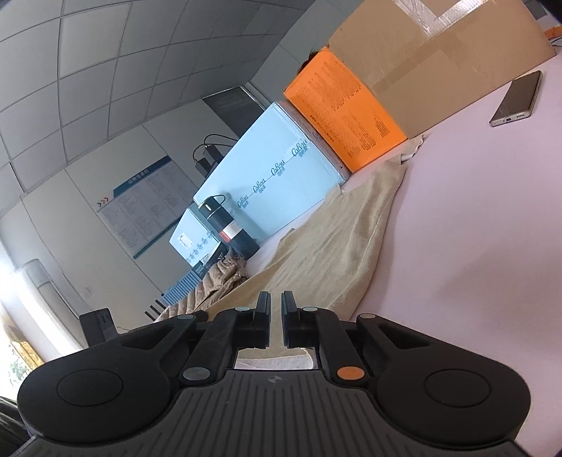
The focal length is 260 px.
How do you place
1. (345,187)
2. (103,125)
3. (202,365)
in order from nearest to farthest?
(202,365) → (345,187) → (103,125)

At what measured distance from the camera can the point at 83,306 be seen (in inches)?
76.78

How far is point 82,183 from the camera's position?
2285 mm

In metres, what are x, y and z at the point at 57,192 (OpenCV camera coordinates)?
(-2.309, -0.454, 2.087)

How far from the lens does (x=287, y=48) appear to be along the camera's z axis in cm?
344.1

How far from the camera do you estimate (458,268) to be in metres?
0.150

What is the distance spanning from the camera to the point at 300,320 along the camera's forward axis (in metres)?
0.094

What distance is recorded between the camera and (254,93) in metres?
4.046

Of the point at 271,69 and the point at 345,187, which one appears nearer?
the point at 345,187

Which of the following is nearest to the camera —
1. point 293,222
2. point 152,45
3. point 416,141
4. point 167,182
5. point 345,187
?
point 416,141

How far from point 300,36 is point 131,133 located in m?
2.904

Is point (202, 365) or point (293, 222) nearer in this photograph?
point (202, 365)

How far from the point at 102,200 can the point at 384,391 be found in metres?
3.011

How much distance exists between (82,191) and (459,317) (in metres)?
3.100

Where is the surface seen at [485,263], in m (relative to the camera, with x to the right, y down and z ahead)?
(0.140, 0.019, 0.130)

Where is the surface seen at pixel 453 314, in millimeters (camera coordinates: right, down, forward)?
(109, 48, 126)

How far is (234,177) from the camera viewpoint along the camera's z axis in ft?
2.586

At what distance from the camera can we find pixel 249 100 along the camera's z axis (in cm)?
410.3

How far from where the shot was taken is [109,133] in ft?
8.148

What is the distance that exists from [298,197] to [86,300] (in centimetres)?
234.6

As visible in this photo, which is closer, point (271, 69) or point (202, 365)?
point (202, 365)

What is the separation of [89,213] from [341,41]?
9.076ft

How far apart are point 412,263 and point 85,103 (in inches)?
108.17
